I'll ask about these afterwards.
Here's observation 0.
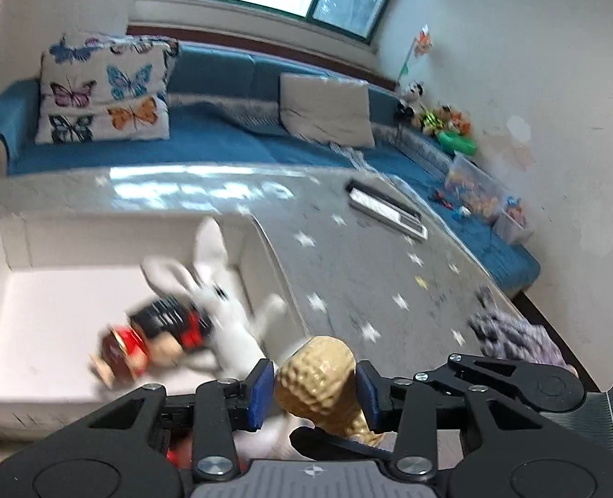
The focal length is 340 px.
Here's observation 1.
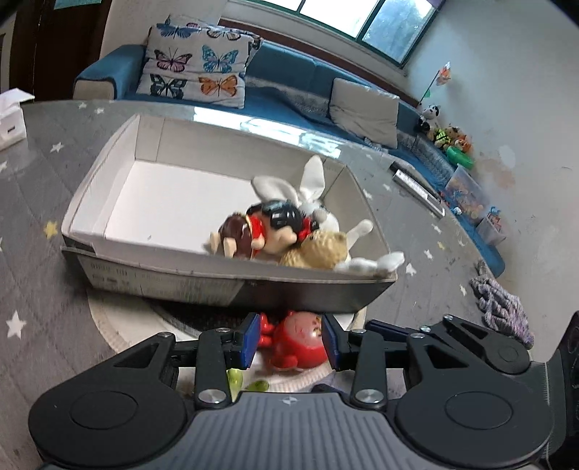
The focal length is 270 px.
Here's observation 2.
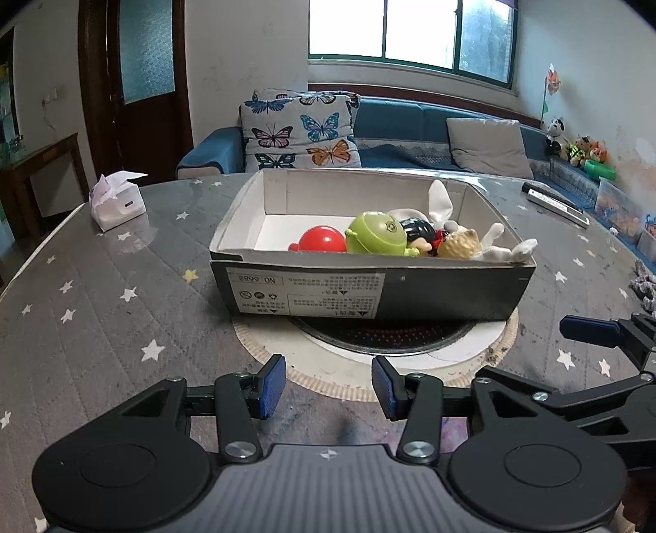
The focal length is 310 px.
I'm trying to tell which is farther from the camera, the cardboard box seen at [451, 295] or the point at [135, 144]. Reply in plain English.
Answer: The point at [135, 144], by depth.
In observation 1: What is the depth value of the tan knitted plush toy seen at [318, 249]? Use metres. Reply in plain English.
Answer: Approximately 0.235 meters.
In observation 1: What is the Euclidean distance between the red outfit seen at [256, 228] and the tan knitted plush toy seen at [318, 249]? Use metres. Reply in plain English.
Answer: Looks like 0.059 meters.
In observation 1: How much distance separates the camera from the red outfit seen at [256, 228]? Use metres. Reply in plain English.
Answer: It's 0.243 meters away.
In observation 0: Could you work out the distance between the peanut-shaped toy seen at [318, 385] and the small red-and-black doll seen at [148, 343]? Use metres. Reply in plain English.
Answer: Straight line: 0.161 meters.
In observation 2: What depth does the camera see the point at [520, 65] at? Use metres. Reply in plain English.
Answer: Looks like 1.959 meters.
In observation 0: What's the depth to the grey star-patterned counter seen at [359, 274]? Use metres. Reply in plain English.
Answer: I'd estimate 0.466 meters.
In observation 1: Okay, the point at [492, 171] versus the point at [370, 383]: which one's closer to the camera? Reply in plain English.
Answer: That's the point at [370, 383].
